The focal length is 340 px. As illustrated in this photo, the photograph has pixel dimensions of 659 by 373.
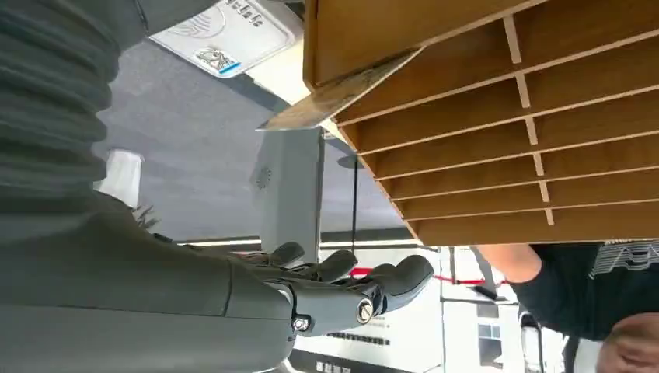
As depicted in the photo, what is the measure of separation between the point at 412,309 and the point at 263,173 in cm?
318.0

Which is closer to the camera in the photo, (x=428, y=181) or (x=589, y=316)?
(x=428, y=181)

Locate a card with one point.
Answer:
[334, 96]

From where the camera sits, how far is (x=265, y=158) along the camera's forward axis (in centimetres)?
147.3

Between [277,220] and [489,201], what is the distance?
1.148 meters

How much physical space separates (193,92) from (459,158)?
6.266ft

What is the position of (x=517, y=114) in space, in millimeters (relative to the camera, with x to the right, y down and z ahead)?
(91, -36, 162)

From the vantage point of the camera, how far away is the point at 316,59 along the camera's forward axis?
0.189 metres

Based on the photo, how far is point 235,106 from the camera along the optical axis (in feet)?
6.454

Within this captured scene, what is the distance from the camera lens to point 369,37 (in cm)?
16.8

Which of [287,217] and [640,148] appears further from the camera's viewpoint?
[287,217]

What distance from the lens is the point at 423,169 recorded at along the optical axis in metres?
0.210

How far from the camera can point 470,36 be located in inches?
6.49

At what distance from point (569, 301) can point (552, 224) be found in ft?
2.135

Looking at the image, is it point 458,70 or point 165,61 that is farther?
point 165,61

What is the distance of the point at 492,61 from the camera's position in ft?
0.505

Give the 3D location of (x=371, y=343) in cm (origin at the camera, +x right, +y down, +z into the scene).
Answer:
(48.5, 182.5, 396.4)

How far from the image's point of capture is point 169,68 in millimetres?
1641
